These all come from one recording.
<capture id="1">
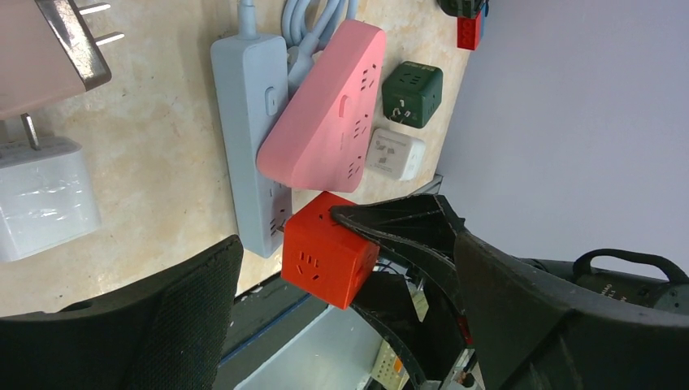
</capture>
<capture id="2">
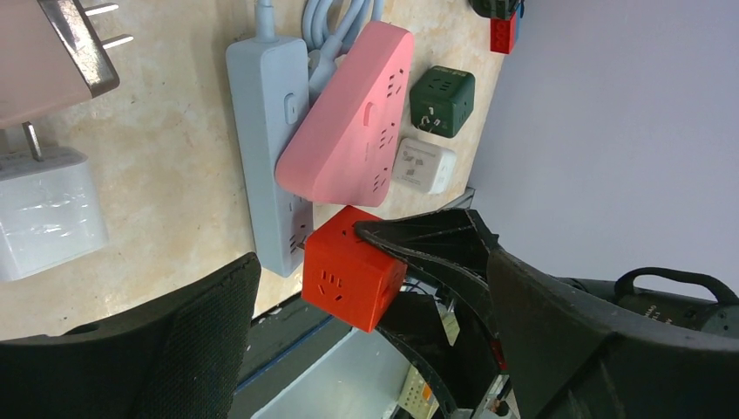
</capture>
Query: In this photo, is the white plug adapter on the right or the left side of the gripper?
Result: left
